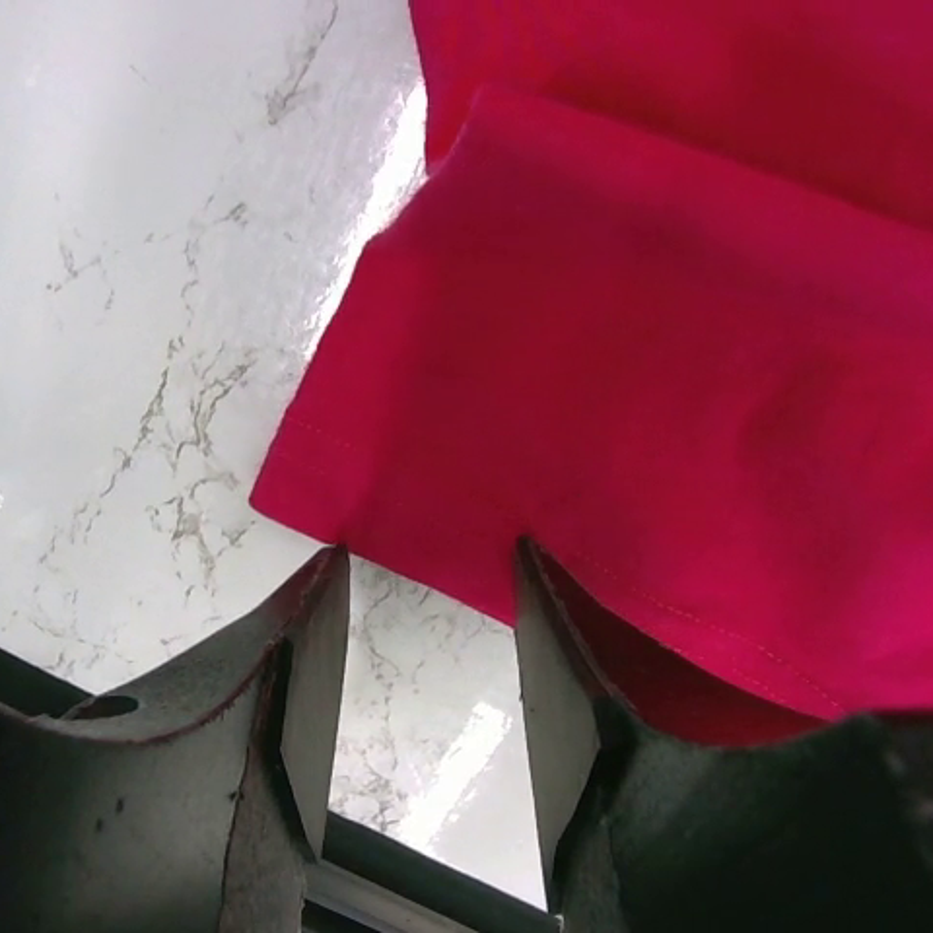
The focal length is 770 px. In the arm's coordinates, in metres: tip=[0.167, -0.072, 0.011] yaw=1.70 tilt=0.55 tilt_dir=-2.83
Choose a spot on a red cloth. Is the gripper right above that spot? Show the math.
Red cloth: pixel (694, 325)
Where the gripper would land: (431, 554)
Gap right in the image ≈ 0.046 m
Gap up in the image ≈ 0.048 m
Image right, in the arm's axes = (cos(yaw), sin(yaw)) = (cos(1.70), sin(1.70)) = (-0.129, 0.992)
Image up, in the arm's axes = (-sin(yaw), cos(yaw)) = (-0.992, -0.129)
Move = gap right · image right + gap up · image up = 0.046 · (-0.129, 0.992) + 0.048 · (-0.992, -0.129) = (-0.054, 0.039) m
Target = tip + move = (0.167, -0.072) + (-0.054, 0.039) = (0.113, -0.033) m
Distance to move = √((-0.054)² + 0.039²) = 0.067 m
Lined up (within 0.02 m)? 0.067 ≥ 0.02, so no
